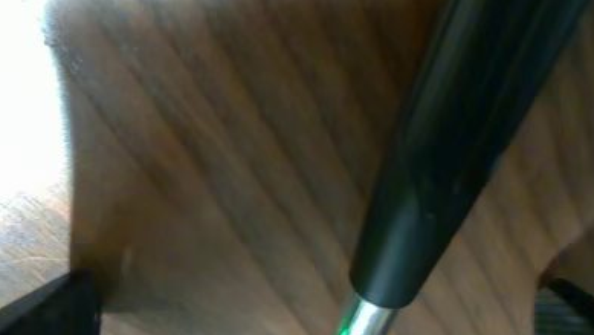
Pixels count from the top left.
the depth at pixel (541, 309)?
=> Around 9.2 centimeters.
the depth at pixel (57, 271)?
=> Around 9.7 centimeters.
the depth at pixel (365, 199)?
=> Around 8.3 centimeters.
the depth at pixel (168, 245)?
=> Around 9.1 centimeters.
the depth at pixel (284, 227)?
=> Around 8.8 centimeters.
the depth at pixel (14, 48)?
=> Around 6.8 centimeters.
